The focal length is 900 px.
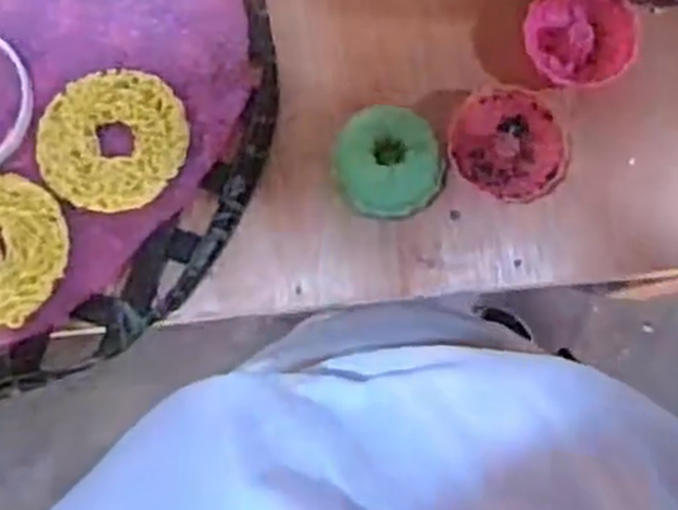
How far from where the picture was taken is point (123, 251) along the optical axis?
494 millimetres

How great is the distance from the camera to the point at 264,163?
49.9 centimetres

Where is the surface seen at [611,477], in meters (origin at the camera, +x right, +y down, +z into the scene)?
(0.089, 0.072, 0.299)

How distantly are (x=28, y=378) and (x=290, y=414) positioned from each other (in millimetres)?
186

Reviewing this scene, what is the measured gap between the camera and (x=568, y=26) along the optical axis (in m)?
0.491

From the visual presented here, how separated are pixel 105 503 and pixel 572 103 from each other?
1.047 feet

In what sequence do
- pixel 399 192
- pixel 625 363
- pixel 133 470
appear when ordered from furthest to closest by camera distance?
pixel 625 363, pixel 399 192, pixel 133 470

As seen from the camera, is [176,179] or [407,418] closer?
[407,418]

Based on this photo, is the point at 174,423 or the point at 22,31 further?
the point at 22,31

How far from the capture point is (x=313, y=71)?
503mm

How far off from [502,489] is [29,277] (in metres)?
0.284

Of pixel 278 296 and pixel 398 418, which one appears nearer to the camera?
pixel 398 418

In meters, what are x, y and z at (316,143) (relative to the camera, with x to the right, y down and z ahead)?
(-0.012, -0.062, 0.499)

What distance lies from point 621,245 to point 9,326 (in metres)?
0.326

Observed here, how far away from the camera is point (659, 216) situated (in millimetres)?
485

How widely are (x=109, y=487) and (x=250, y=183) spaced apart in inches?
8.12

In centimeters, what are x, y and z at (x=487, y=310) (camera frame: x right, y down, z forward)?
(22.0, 7.9, 133.8)

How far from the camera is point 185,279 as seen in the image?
1.597 feet

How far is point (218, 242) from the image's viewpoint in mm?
489

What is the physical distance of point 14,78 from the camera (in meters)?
0.502

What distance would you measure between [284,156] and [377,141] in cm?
6.0

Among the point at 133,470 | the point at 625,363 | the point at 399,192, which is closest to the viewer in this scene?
the point at 133,470

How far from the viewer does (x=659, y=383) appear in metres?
1.382
